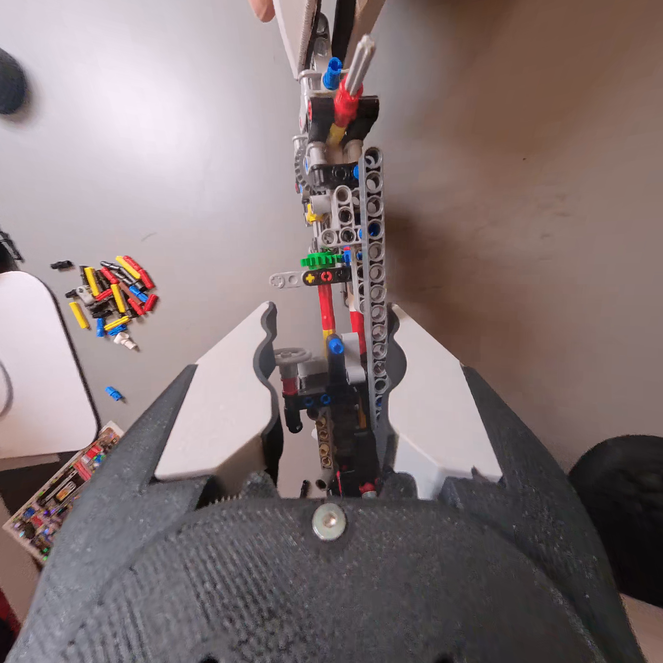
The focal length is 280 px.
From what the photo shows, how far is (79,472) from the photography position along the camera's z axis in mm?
275

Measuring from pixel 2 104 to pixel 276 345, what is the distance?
10.38 inches

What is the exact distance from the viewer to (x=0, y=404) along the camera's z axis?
10.15 inches

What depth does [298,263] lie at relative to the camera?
212mm

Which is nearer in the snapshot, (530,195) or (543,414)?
(530,195)

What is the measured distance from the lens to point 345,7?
0.339ft

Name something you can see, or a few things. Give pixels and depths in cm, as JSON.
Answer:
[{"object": "long grey beam", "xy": [373, 272], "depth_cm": 11.1}, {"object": "Technic chassis", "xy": [344, 229], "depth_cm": 11.3}]

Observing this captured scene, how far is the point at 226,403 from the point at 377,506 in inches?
1.89

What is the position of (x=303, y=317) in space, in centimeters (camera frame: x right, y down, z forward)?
(-2.3, -1.1, 22.0)

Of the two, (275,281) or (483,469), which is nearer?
(483,469)

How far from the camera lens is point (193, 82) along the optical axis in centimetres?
19.4

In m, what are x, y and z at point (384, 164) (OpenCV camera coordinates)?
(0.037, -0.115, 0.192)

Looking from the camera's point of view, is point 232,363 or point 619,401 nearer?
point 232,363

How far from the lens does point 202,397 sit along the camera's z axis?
0.262 ft

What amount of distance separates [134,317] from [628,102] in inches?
14.83

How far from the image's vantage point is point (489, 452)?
6.6 cm

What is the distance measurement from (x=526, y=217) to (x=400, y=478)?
0.206m

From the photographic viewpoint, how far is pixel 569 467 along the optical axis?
219 mm
